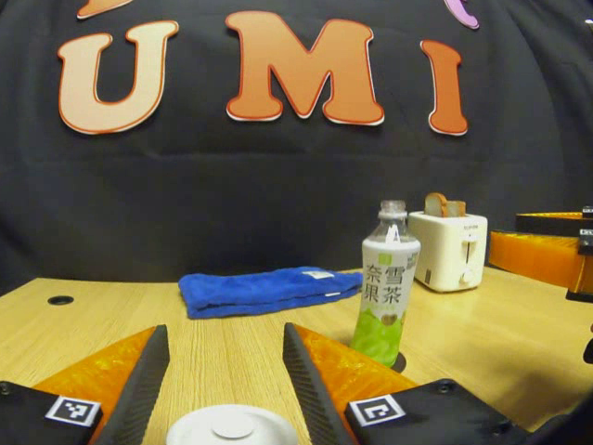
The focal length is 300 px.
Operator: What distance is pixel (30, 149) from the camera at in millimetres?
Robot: 471
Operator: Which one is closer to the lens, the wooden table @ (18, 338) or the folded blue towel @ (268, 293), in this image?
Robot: wooden table
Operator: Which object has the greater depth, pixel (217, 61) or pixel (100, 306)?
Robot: pixel (217, 61)
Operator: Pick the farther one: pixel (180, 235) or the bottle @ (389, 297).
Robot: pixel (180, 235)
